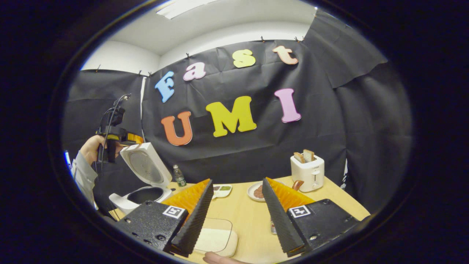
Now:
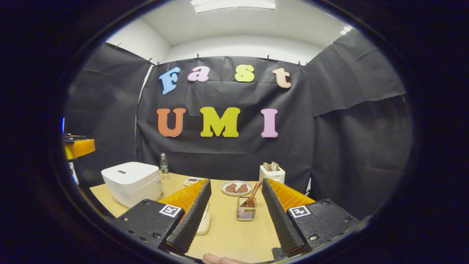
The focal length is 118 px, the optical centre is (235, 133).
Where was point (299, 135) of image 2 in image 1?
[325, 113]
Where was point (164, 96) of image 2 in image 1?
[165, 104]
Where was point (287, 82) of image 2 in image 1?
[292, 58]
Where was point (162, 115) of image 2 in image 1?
[168, 124]
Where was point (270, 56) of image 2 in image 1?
[264, 37]
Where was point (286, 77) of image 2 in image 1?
[289, 53]
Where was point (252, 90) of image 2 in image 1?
[257, 73]
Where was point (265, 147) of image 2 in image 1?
[290, 134]
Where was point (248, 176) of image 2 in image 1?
[279, 172]
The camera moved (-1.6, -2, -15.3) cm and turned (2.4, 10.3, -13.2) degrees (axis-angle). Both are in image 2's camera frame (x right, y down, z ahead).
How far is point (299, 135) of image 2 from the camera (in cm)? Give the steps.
Same point in image 1: (325, 113)
Lens distortion: too large to triangulate
Depth ≈ 102.5 cm
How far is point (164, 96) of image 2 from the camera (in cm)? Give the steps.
Same point in image 1: (165, 104)
Lens distortion: too large to triangulate
Depth ≈ 93.8 cm
